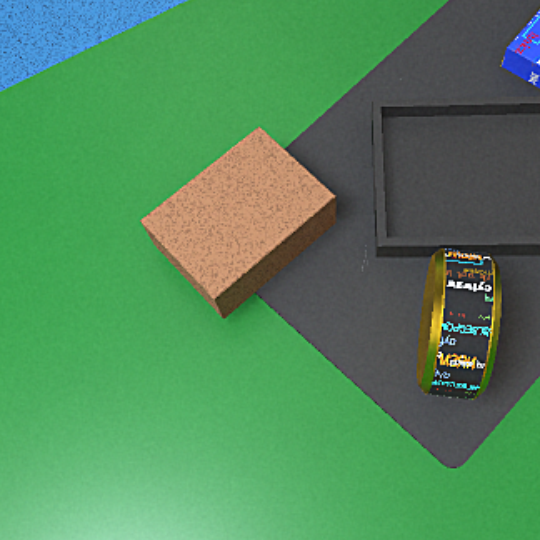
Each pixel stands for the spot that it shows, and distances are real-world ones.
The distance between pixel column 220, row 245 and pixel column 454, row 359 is 160 mm.
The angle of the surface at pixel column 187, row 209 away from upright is 90 deg.
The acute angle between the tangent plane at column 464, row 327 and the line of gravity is 68 deg.
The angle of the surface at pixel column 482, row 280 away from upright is 74 deg.
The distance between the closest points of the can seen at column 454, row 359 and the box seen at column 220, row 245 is 74 mm.
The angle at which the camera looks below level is 66 deg.
